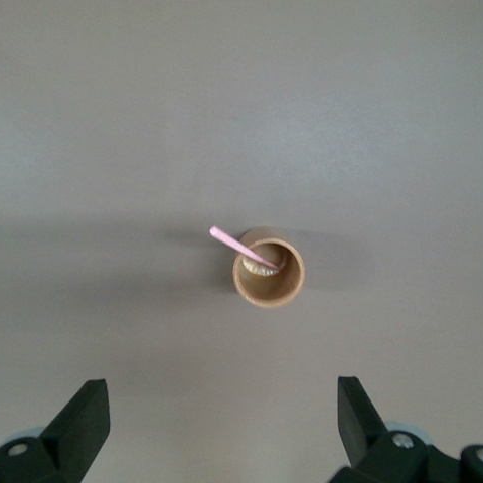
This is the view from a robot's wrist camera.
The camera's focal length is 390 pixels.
The sideways correction needed to align the end effector with the orange-brown cup @ (269, 273) is 4.3 cm right.
The left/right displacement of the pale pink chopstick @ (242, 247) relative to the tool tip is 0.6 cm right.
The distance between the lens and the orange-brown cup @ (269, 273) is 56.1 cm.
The estimated depth of the pale pink chopstick @ (242, 247) from the camera is 43.2 cm.
